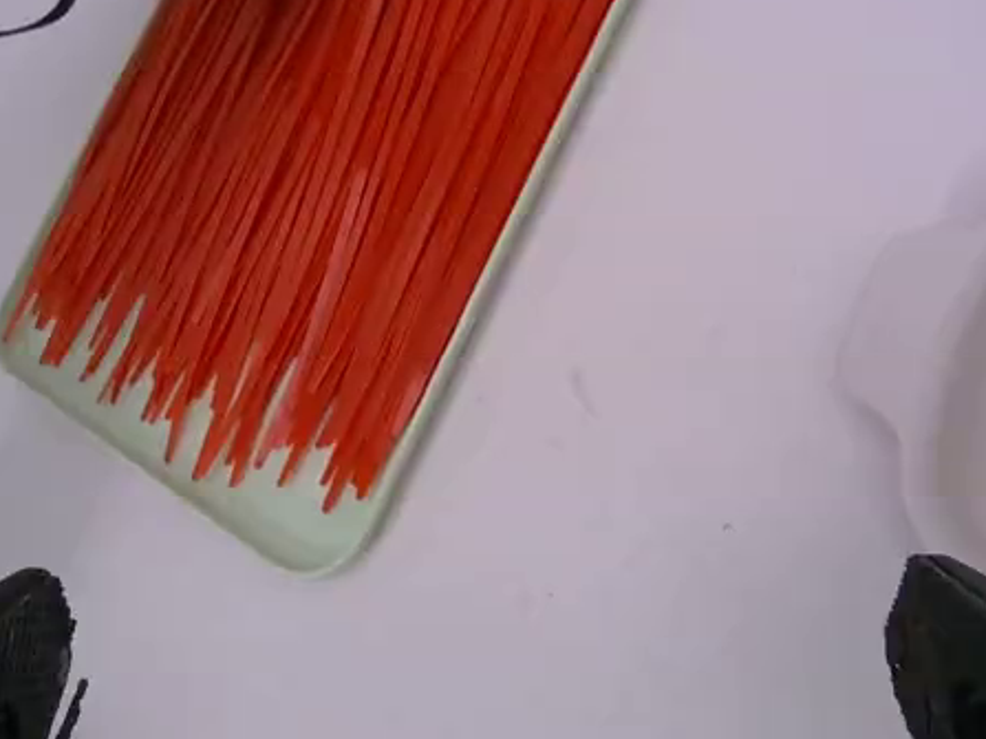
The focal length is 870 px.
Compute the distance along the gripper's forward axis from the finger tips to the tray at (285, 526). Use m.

About 0.216 m, forward only.

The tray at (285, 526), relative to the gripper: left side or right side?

Should be left.

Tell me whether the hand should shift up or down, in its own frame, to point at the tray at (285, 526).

Move the gripper down.

